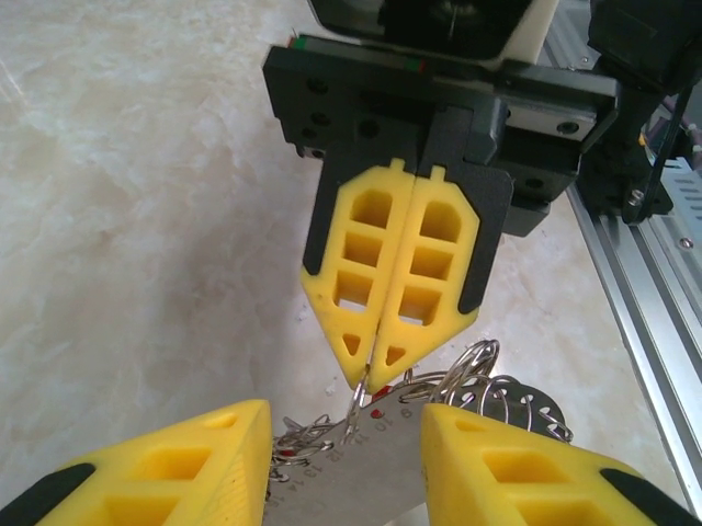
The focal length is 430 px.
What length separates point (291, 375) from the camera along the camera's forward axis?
259 millimetres

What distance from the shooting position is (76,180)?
0.33m

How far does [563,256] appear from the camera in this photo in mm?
323

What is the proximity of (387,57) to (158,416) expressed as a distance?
0.22 m

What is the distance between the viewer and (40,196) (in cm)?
32.2

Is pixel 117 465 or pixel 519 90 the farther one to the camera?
pixel 519 90

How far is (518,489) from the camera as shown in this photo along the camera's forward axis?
60 millimetres

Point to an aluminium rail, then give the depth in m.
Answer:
[642, 297], 0.307 m

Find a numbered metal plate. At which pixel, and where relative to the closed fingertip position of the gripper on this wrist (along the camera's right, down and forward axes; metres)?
(362, 461), offset (0.005, 0.029, 0.045)

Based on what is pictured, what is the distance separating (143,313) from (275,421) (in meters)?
0.11

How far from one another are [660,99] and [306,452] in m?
0.38

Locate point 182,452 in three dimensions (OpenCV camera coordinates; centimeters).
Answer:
(-2.7, 3.1, 7.2)

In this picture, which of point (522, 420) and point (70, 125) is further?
point (70, 125)

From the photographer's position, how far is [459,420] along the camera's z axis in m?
0.08

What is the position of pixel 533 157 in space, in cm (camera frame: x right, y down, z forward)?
(6.1, -3.5, 13.9)

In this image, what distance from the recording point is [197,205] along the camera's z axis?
328 millimetres

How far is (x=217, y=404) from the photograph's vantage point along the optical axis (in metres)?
0.25

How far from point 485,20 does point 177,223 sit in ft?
0.90

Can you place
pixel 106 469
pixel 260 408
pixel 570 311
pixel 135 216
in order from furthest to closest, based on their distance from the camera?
pixel 135 216, pixel 570 311, pixel 260 408, pixel 106 469
